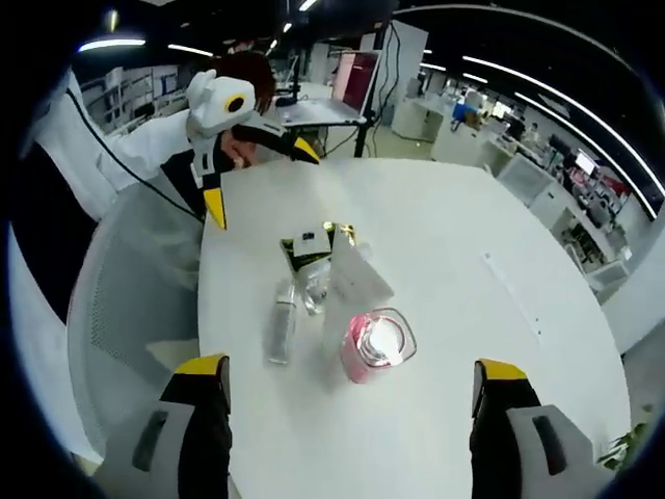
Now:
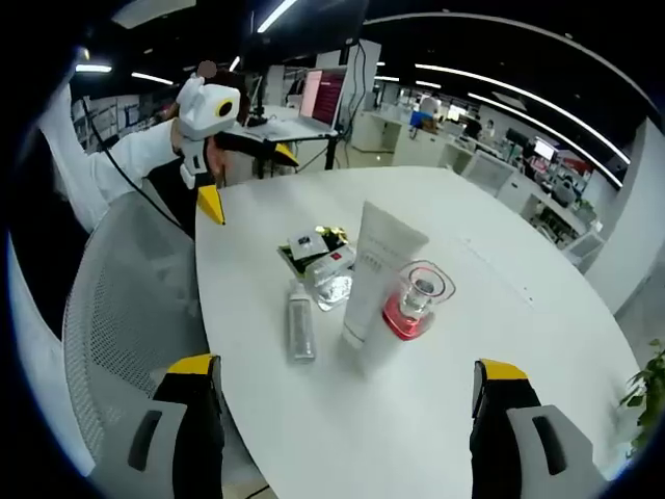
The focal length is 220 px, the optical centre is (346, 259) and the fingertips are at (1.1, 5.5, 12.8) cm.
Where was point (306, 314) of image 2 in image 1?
[289, 319]
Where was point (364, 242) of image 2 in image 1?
[335, 274]
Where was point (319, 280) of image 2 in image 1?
[311, 283]
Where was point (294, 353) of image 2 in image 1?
[270, 357]
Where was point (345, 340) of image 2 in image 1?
[322, 350]
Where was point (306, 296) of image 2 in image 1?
[293, 299]
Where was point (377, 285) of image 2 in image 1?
[344, 315]
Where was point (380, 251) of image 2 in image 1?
[348, 285]
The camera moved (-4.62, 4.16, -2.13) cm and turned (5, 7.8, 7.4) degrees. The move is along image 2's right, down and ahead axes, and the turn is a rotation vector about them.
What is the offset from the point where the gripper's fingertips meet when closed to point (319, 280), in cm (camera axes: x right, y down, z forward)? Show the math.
Same point in image 1: (311, 283)
Lens distortion: small
Corrected for the turn = (311, 283) rotated by (-5, -7.8, -7.4) degrees = (284, 310)
Parallax in x = 284 - 319 = -35 px
Pixels from centre = 284 - 346 = -62 px
Depth = (focal length * move right - pixels from centre * move ahead) / parallax = (220 * (-4.62) - (-62) * (-2.13)) / (-35) = (-1016.4 - 132.06) / (-35) = -1148.46 / (-35) = 32.8 cm
Right of the camera = (x - centre x) * depth / focal length = (319 - 346) * 32.8 / 220 = -4.0 cm
Down from the camera = (y - centre y) * depth / focal length = (280 - 259) * 32.8 / 220 = 3.1 cm
Offset = (right, down, depth) - fingertips = (-4.0, 3.1, 32.8) - (1.1, 5.5, 12.8) = (-5.1, -2.4, 20.0) cm
Would the fingertips close on that exact spot? no
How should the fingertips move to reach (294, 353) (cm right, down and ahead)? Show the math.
Same point in image 1: (270, 357)
Lens distortion: too large to triangulate
Depth by eye ≈ 23.4 cm
Right of the camera ≈ -6.0 cm
Down from the camera ≈ 11.0 cm
Offset = (right, down, depth) - fingertips = (-6.0, 11.0, 23.4) - (1.1, 5.5, 12.8) = (-7.1, 5.5, 10.6) cm
Would the fingertips close on that exact spot? no
